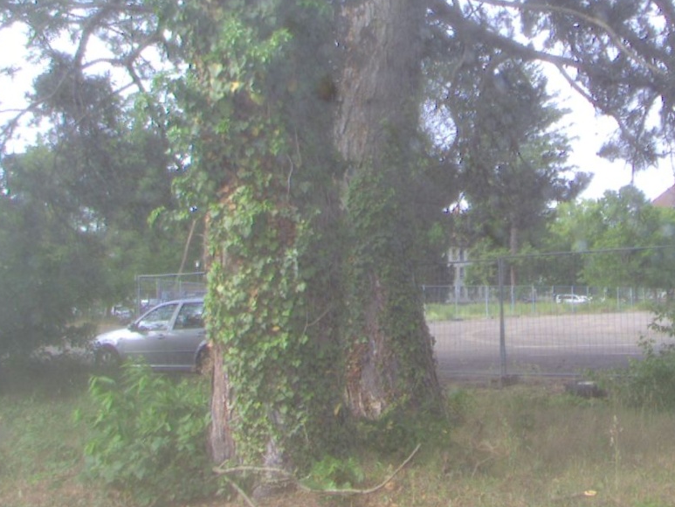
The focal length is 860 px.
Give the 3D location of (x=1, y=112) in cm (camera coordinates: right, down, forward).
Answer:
(-408, -164, 1113)

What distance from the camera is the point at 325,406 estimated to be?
16.1ft

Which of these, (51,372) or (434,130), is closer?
(434,130)

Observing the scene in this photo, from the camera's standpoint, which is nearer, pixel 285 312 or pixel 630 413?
pixel 285 312

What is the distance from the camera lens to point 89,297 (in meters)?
14.7

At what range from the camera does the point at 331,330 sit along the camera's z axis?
16.3 feet

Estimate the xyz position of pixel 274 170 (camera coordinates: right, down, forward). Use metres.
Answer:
(-0.33, -0.44, 4.84)

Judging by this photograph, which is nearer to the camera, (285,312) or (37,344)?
(285,312)

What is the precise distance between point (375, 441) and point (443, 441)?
450mm

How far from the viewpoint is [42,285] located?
12.1 m

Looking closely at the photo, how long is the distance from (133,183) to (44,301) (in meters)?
2.13

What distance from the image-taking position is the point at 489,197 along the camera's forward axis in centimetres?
1534

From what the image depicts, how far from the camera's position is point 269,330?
4.80 m

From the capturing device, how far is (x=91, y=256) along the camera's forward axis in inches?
473

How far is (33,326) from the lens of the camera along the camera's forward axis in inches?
548

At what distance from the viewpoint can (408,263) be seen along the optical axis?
724cm

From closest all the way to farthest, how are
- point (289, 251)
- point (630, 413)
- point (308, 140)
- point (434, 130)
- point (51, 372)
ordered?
point (289, 251)
point (308, 140)
point (630, 413)
point (434, 130)
point (51, 372)

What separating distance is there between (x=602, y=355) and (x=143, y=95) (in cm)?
1669

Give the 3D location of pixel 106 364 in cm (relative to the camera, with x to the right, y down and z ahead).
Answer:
(-361, 171, 1392)

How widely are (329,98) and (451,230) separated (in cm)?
967

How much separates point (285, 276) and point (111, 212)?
8.89 m

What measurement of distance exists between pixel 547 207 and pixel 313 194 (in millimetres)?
10407

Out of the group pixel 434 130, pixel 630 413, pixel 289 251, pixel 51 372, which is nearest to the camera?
pixel 289 251
